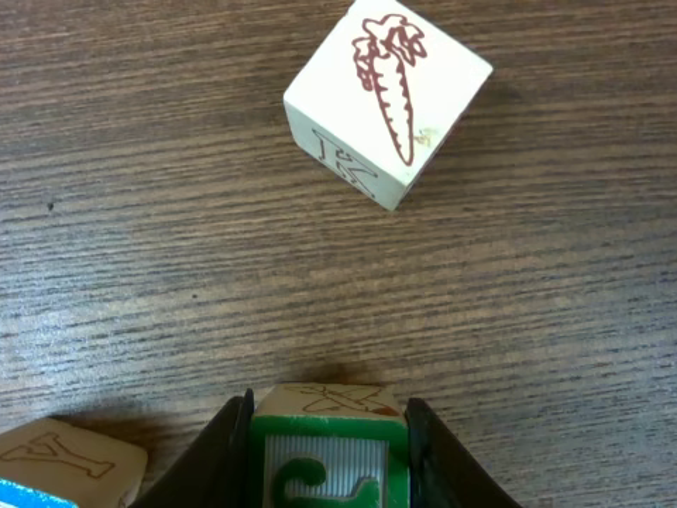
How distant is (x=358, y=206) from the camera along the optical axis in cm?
11.9

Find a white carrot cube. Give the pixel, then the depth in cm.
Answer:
(387, 99), 9.2 cm

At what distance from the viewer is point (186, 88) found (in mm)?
122

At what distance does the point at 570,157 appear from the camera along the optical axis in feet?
0.397

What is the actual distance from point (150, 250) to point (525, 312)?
98 millimetres

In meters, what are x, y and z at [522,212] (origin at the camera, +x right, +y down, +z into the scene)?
(0.048, -0.011, 0.120)

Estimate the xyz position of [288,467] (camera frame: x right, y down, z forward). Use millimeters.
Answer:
(-9, 37, 79)

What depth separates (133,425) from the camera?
0.114 m

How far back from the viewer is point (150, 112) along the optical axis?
122 millimetres

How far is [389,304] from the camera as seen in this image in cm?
11.7

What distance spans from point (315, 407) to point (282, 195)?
56 millimetres

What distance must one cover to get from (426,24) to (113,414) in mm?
117

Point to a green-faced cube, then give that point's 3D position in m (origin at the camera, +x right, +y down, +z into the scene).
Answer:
(327, 470), at (-0.002, 0.038, 0.079)

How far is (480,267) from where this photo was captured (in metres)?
0.118

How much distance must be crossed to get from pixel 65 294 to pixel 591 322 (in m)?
0.136

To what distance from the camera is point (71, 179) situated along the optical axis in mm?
120
